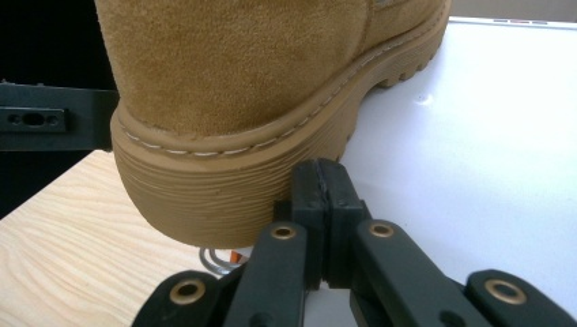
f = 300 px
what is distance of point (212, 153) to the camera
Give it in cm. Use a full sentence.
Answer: The camera sees point (212, 153) at a depth of 8.6 centimetres.
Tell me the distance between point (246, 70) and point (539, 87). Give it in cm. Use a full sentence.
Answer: The distance from point (246, 70) to point (539, 87) is 18.1 centimetres.
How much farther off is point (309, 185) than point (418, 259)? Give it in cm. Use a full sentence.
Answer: How much farther point (309, 185) is than point (418, 259) from the camera: 2.5 centimetres.
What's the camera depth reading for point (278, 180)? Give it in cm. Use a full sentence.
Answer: The range from the camera to point (278, 180) is 9.4 centimetres.
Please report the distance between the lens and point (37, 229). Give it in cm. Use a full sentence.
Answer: The z-distance from the camera to point (37, 229) is 35.5 centimetres.
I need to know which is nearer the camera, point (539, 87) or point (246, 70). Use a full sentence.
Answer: Looking at point (539, 87) and point (246, 70), what sits nearer the lens is point (246, 70).
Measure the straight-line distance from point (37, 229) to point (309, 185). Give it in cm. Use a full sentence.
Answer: From point (37, 229) to point (309, 185) it is 41.7 centimetres.
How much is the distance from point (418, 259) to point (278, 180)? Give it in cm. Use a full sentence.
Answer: Point (278, 180) lies at a distance from point (418, 259) of about 4.8 centimetres.
